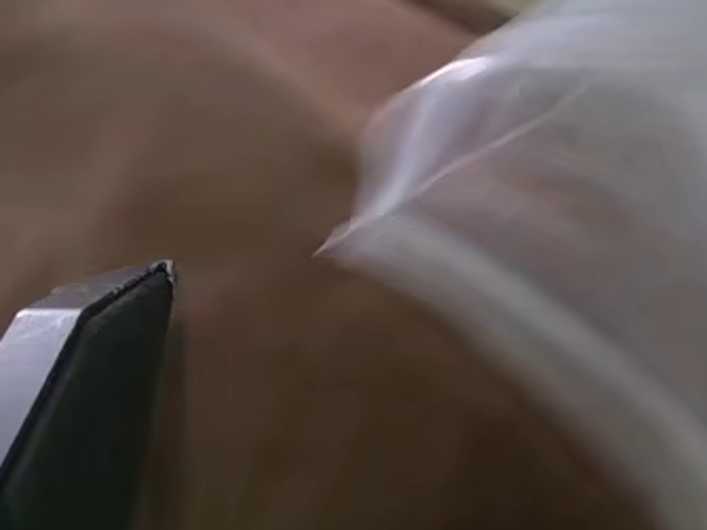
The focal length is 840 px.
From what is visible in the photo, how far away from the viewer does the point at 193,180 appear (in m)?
0.117

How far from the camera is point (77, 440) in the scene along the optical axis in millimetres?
74

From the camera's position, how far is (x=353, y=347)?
0.351ft

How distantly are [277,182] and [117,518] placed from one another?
0.171 ft

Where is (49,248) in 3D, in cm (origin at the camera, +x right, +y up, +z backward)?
(-4.2, 0.2, -11.8)

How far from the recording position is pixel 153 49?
0.431 feet

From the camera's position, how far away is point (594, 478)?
0.343 ft

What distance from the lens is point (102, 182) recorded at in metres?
0.120

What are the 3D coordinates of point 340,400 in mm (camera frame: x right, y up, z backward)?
(-2, -17, -104)

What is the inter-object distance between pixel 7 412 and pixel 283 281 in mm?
48

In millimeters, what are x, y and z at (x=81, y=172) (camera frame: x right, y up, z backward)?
(-39, 14, -122)

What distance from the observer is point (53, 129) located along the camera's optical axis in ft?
0.417

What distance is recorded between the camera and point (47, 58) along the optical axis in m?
0.133

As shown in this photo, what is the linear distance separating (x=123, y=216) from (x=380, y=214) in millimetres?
36

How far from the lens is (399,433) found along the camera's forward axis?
102 mm

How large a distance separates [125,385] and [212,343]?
0.074ft

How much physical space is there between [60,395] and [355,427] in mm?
41

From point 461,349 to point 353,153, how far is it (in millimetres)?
35
